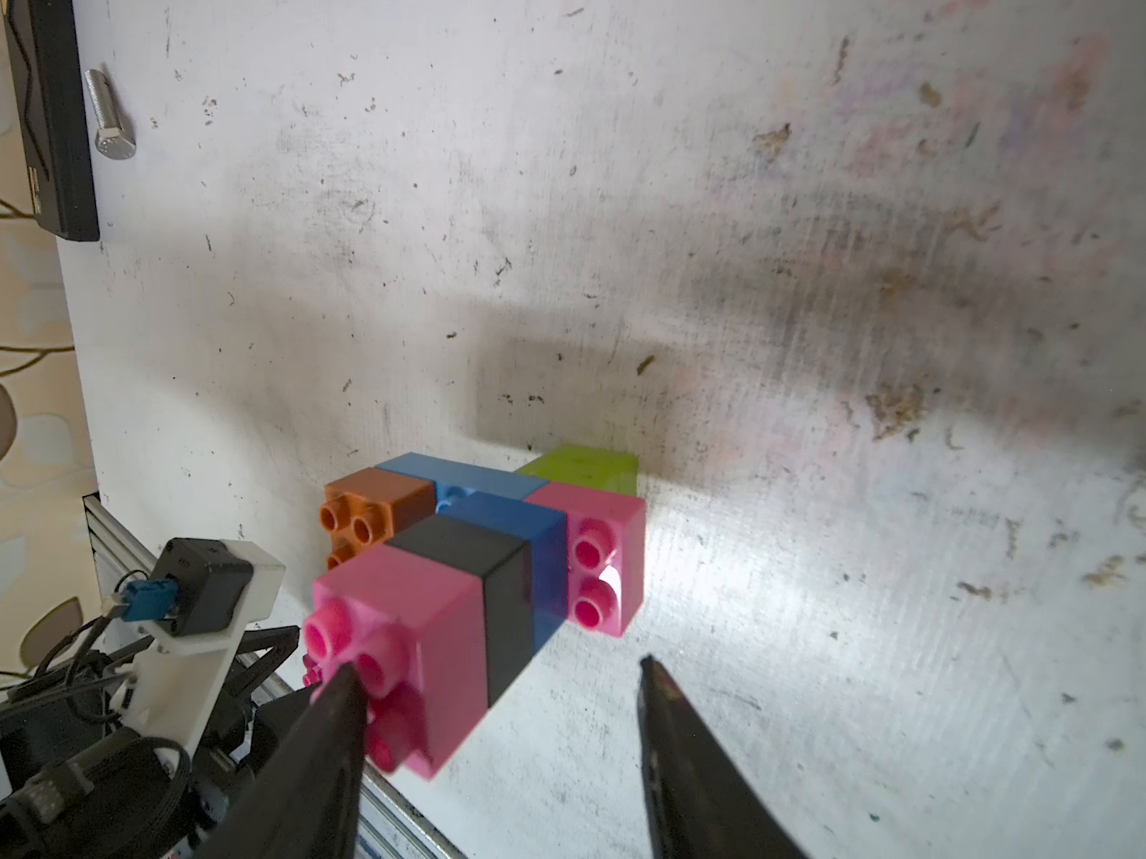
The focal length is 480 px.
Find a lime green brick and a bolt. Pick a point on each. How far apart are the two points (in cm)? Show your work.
Lime green brick: pixel (581, 467), depth ≈ 17.6 cm
Bolt: pixel (114, 141), depth ≈ 34.8 cm
Gap in the image plane ≈ 37.3 cm
Depth gap = 34.8 - 17.6 = 17.2 cm
Total distance = √(gap in the image plane² + depth gap²) = √(37.3² + 17.2²) = 41.1 cm
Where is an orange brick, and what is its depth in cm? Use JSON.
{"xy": [376, 502], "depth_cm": 15.3}
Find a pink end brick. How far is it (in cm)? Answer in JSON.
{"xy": [605, 517], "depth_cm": 13.3}
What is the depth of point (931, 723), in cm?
14.1
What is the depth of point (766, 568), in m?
0.159
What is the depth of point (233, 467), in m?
0.352
